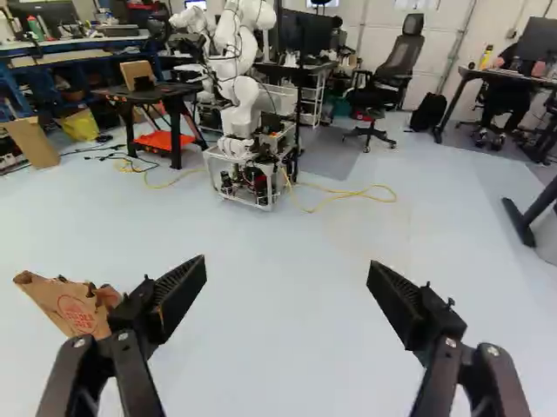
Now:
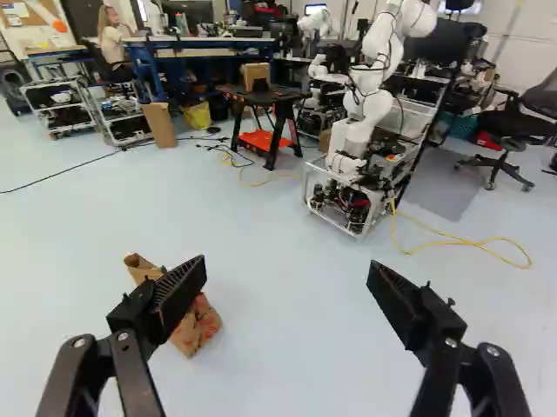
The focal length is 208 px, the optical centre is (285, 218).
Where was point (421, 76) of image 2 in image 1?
[292, 64]
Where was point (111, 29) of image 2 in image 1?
out of view
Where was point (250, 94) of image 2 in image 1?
[132, 93]
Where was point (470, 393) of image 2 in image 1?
on the gripper
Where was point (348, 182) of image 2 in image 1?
[243, 161]
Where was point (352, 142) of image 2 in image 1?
[237, 126]
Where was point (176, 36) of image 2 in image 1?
[32, 42]
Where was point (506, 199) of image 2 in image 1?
[379, 156]
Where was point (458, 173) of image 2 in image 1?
[344, 143]
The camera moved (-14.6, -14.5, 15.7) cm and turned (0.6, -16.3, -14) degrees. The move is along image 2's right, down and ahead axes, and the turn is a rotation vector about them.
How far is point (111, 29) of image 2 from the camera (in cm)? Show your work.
In image 1: out of view, so can't triangulate
Depth by eye ~ 258.6 cm
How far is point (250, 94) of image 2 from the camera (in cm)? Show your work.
In image 1: (132, 93)
Lens distortion: small
Without the rotation = (132, 93) rotated by (-0.6, 16.3, 14) degrees = (237, 89)
Shift in x = 237 - 250 = -13 px
Pixels from centre = 237 - 285 = -48 px
Depth = (focal length * move right - pixels from centre * move ahead) / shift = (208 * (-14.6) - (-48) * 15.7) / (-13) = (-3036.8 - (-753.6)) / (-13) = -2283.2 / (-13) = 175.6 cm
